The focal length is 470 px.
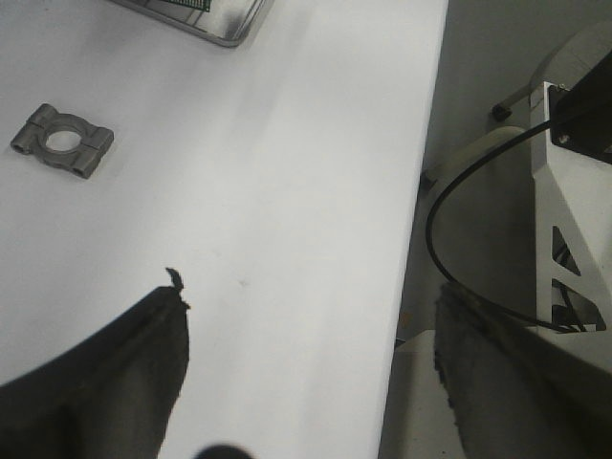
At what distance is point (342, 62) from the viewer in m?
0.445

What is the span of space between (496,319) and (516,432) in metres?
0.021

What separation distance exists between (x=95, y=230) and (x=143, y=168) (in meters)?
0.057

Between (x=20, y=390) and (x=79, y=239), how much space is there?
0.839 feet

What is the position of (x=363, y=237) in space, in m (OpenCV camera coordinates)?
(0.044, 0.022, 0.358)

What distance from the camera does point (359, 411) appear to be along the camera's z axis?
296 mm

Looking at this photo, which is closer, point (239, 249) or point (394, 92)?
point (239, 249)

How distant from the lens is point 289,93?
0.410 meters

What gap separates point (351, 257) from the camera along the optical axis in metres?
0.347

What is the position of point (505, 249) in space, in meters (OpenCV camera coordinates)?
(0.577, 0.118, 1.371)

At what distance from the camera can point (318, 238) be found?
0.348 metres

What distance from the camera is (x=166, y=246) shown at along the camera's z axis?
0.315 metres

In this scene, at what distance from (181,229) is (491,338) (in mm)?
264

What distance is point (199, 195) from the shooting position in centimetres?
33.9

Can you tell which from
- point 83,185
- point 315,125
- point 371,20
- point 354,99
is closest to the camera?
point 83,185

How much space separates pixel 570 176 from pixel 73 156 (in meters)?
0.415

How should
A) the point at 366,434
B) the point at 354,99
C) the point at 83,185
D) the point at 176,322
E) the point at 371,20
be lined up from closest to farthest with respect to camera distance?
the point at 176,322 < the point at 366,434 < the point at 83,185 < the point at 354,99 < the point at 371,20

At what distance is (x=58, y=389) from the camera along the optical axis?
0.068m

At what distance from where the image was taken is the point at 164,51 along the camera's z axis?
15.57 inches

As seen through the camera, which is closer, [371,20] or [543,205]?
[543,205]

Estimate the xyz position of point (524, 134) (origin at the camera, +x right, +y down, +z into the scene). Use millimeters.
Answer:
(201, -68, 436)

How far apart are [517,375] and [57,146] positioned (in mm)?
329

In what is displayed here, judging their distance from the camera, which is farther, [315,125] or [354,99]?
[354,99]
